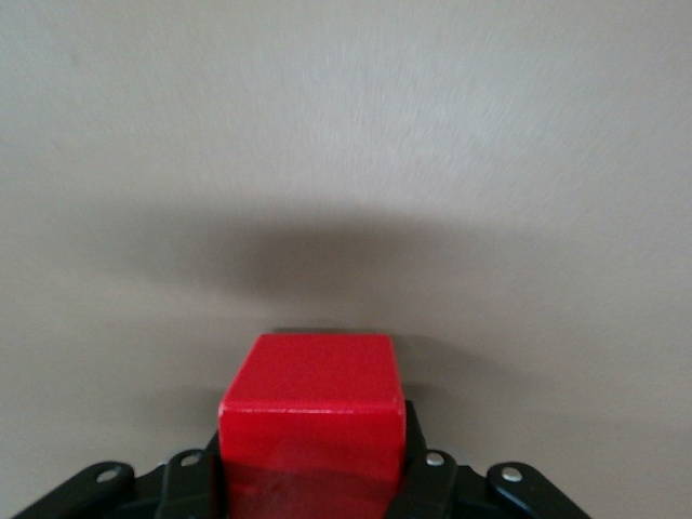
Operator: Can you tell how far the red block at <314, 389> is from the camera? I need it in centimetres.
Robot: Roughly 11.3 centimetres from the viewpoint.
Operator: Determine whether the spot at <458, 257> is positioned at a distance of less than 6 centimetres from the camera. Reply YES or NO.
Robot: NO.
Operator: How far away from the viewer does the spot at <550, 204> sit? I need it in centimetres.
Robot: That's 14.3 centimetres.
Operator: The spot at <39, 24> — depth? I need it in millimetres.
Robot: About 135 millimetres.
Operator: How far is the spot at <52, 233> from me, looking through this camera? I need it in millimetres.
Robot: 151 millimetres or so.
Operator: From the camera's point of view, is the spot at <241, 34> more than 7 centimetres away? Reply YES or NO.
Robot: YES.
